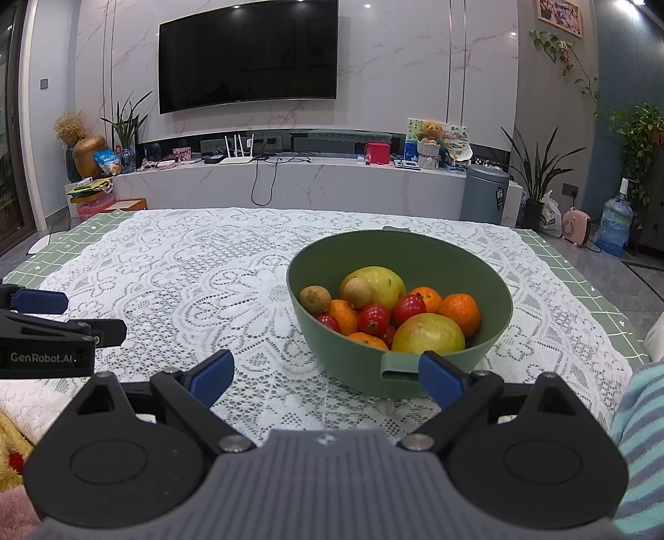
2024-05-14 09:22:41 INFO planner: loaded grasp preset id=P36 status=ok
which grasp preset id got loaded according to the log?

the log says preset P36 was loaded.

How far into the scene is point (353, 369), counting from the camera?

21 centimetres

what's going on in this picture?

a robot gripper is in front of a lace-covered table with a green bowl of fruit on it, in a living room with a tv on the wall and some plants.

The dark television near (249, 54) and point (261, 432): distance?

204 centimetres

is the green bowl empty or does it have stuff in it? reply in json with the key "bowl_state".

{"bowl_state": "has stuff in it"}

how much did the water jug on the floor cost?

i can't tell what it cost from a photo.

